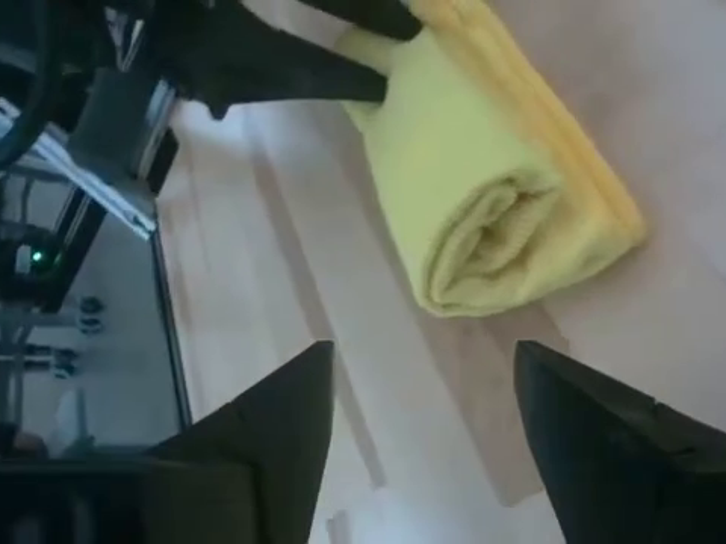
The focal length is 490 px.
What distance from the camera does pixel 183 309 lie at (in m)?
0.346

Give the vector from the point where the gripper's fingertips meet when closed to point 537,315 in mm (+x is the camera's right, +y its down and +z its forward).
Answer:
(41, -5, 44)

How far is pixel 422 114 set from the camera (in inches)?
6.59

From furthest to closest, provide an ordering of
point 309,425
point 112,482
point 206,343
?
point 206,343 → point 309,425 → point 112,482

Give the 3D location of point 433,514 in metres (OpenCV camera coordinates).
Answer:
(0.025, 0.085, 0.170)

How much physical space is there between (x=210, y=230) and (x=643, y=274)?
0.892 ft

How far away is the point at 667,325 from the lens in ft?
0.412

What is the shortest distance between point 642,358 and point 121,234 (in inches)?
18.19

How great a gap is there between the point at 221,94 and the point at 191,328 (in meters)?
0.194

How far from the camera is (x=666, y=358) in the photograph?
125mm

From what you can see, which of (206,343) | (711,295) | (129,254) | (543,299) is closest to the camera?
(711,295)

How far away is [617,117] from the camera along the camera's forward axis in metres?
0.143

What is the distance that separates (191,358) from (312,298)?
0.132 m

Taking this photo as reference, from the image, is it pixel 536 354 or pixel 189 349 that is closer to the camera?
pixel 536 354

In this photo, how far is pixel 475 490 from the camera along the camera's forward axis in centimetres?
15.9

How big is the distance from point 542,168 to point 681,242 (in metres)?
0.042

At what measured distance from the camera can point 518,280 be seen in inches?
5.44

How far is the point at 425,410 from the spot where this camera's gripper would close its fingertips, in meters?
0.078

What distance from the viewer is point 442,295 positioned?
0.462 feet

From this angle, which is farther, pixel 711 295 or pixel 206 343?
pixel 206 343

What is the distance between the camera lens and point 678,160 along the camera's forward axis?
129 mm

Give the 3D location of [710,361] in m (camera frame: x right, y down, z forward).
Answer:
(0.086, 0.022, 0.118)

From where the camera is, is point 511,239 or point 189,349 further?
point 189,349

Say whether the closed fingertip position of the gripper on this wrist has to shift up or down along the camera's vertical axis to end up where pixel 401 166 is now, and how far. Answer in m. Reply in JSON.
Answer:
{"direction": "up", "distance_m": 0.055}

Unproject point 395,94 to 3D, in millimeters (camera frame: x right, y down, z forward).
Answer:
(13, -67, 186)

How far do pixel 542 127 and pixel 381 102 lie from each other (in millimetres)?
70

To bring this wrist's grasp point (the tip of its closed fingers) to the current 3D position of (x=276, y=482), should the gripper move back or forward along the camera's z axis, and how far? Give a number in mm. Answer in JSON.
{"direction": "back", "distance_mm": 41}
